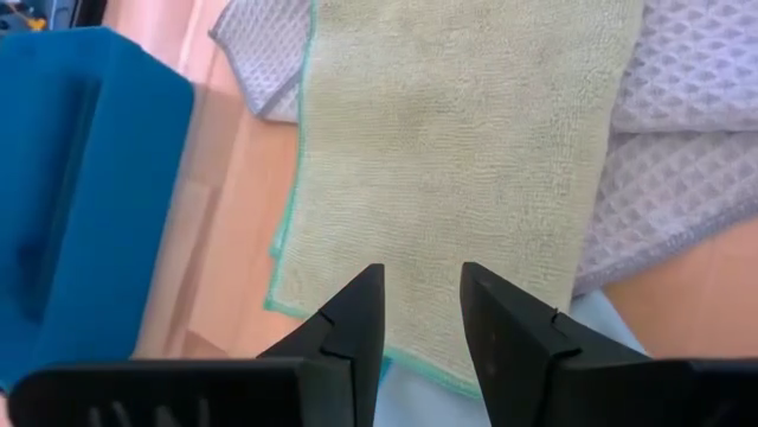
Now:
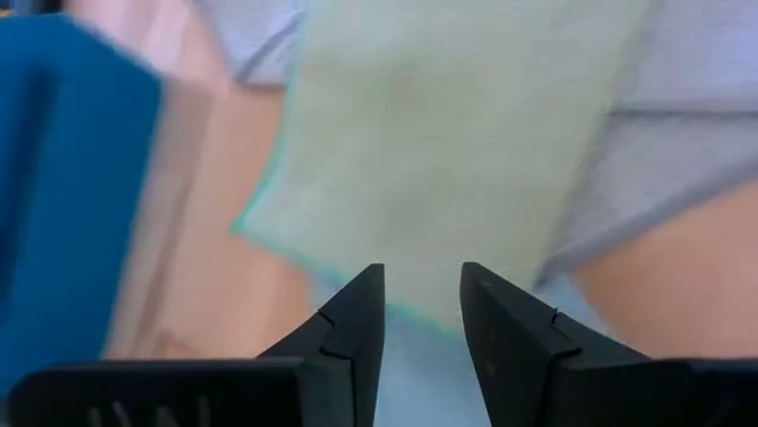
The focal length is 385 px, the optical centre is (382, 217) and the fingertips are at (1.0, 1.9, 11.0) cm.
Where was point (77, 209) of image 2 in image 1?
[114, 212]
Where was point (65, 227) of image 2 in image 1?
[103, 230]
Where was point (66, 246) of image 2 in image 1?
[103, 249]
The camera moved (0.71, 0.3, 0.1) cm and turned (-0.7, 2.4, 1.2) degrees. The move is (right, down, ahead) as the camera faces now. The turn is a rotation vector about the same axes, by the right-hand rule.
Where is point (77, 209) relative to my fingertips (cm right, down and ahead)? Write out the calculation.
Same point in image 1: (114, 212)
Lens distortion: small
Without the rotation = (114, 212) rotated by (0.7, -2.4, -1.2) degrees = (89, 213)
Parallax in x = 89 - 77 = 12 px
Pixels from centre = 89 - 382 = -293 px
Depth = (focal length * move right - pixels from centre * move ahead) / parallax = (385 * 0.71 - (-293) * 0.1) / 12 = (273.35 - (-29.3)) / 12 = 302.65 / 12 = 25.2 cm
Right of the camera ≈ -20.3 cm
Down from the camera ≈ -0.5 cm
From the fingertips = (right, down, depth) - fingertips = (-20.3, -0.5, 25.2) - (1.0, 1.9, 11.0) = (-21.3, -2.4, 14.2) cm
Is that point where the fingertips would close? no
